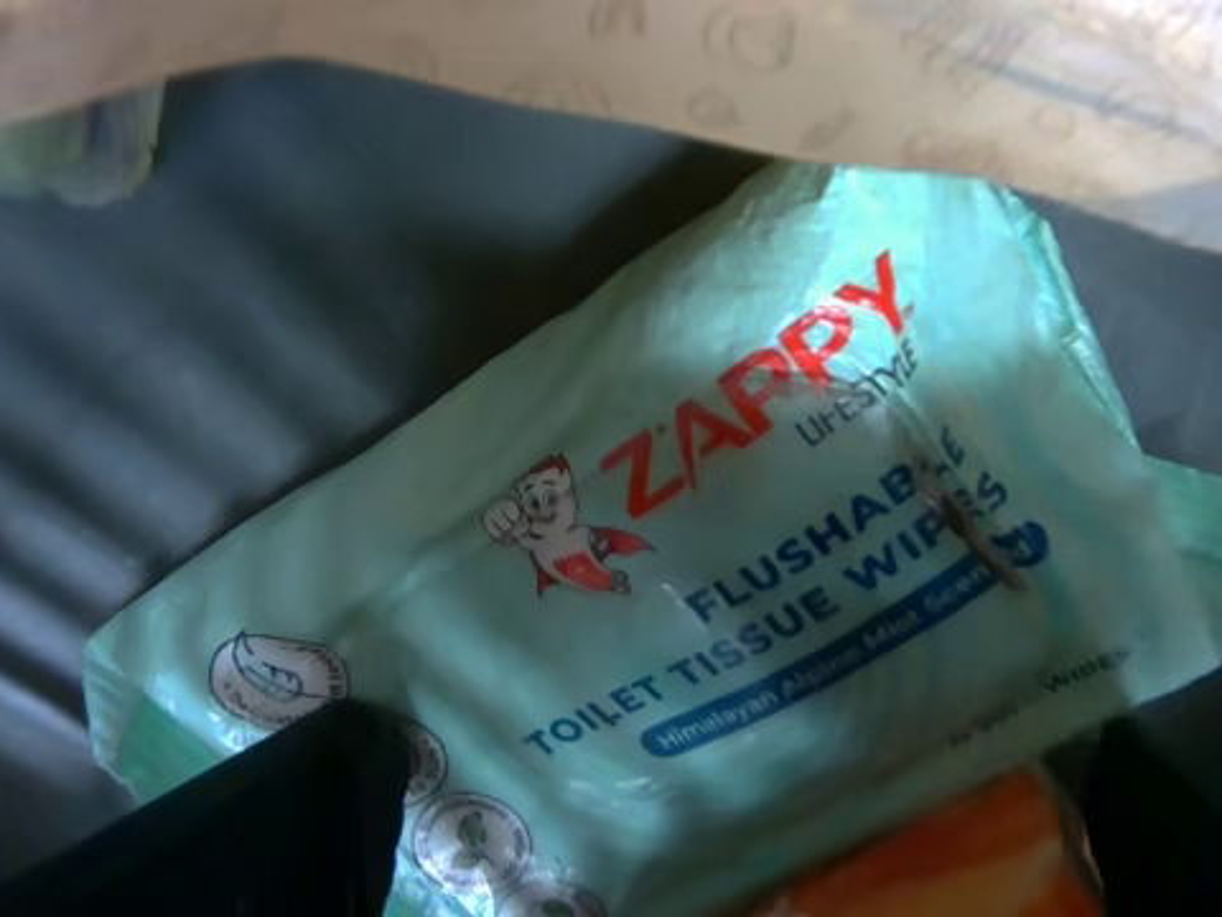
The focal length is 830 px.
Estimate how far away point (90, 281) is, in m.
0.086
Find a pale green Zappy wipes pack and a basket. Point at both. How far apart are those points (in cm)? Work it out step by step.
Pale green Zappy wipes pack: pixel (681, 587), depth: about 8.5 cm
Basket: pixel (199, 357), depth: about 9.0 cm
Offset across the image: about 5.8 cm
Depth offset = 9.0 - 8.5 = 0.5 cm
Straight-line distance = sqrt(offset across the image^2 + depth offset^2) = sqrt(5.8^2 + 0.5^2) = 5.8 cm
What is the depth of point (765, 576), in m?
0.085
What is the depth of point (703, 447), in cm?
8.1
